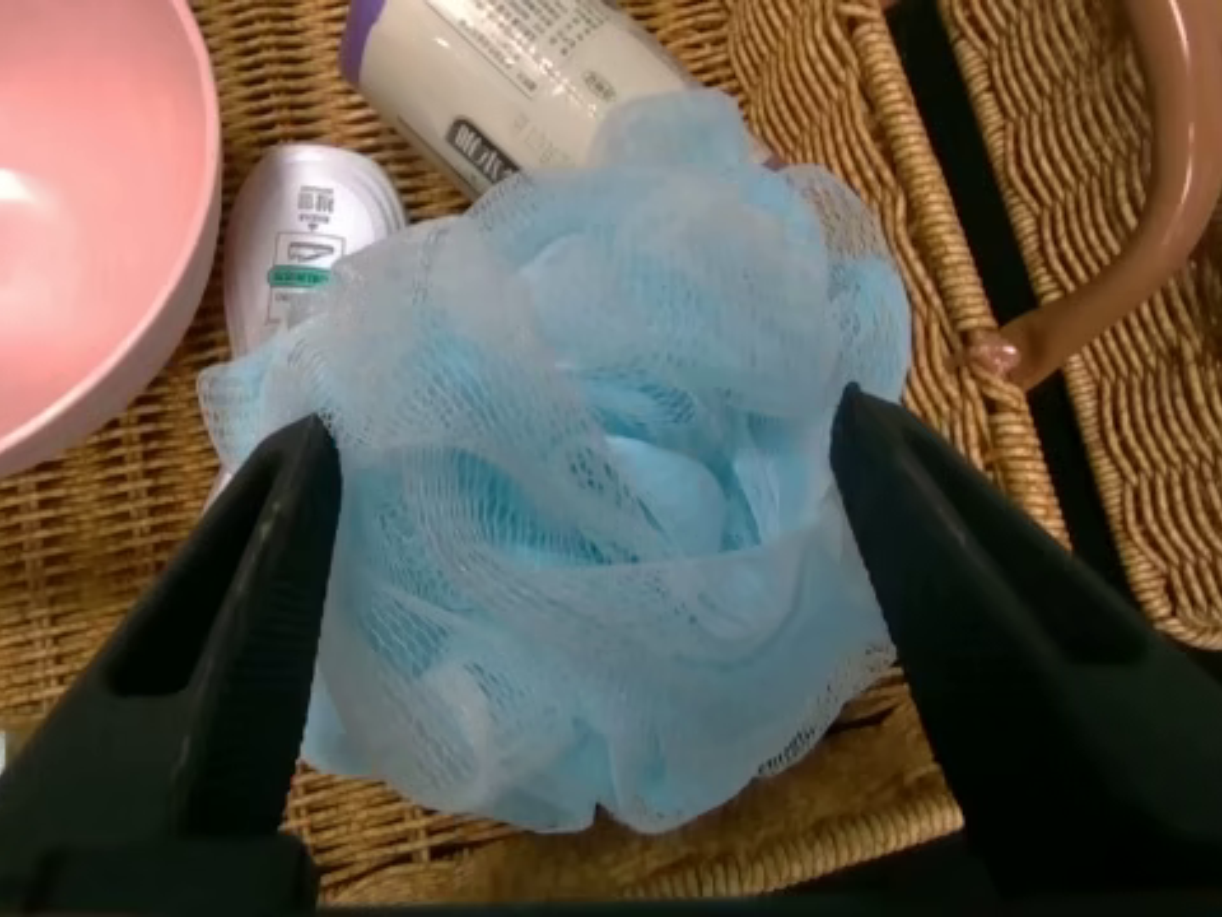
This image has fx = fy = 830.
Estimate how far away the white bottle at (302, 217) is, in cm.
22.2
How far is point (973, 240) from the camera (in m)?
0.28
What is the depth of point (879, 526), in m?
0.11
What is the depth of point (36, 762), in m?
0.07
